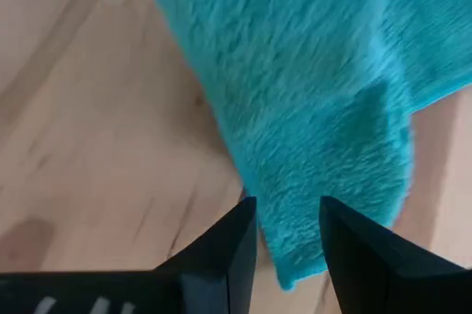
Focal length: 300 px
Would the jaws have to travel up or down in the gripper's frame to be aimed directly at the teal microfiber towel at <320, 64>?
Up
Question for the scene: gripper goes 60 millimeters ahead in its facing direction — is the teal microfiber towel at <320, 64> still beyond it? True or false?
False
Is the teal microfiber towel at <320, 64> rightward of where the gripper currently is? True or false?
True
